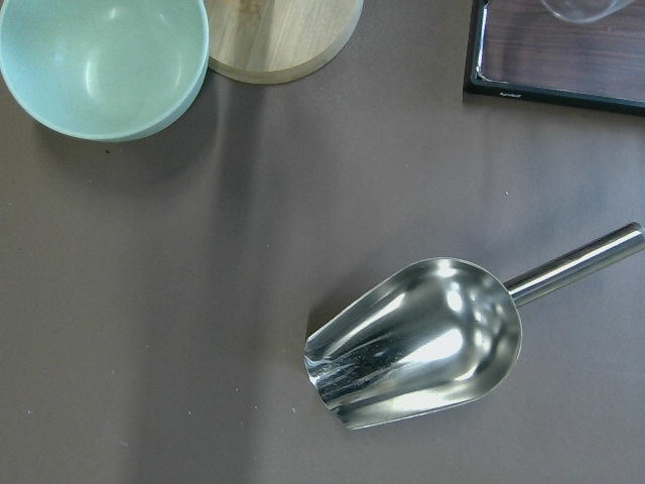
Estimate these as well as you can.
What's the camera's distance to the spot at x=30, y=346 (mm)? approximately 336 mm
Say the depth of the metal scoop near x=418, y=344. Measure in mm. approximately 319 mm
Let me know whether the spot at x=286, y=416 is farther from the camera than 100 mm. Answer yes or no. yes
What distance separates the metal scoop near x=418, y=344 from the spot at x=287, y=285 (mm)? approximately 102 mm
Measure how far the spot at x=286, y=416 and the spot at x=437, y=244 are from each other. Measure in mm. approximately 167 mm
